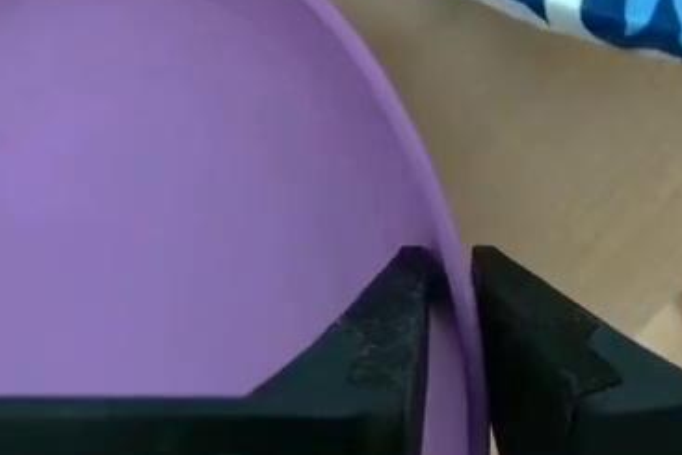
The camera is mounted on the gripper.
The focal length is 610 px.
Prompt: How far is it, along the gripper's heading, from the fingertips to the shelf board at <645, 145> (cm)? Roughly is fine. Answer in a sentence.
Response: In the gripper's forward direction, the gap from the tips to the shelf board at <645, 145> measures 2 centimetres.

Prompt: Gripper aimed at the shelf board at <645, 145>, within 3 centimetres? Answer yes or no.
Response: no

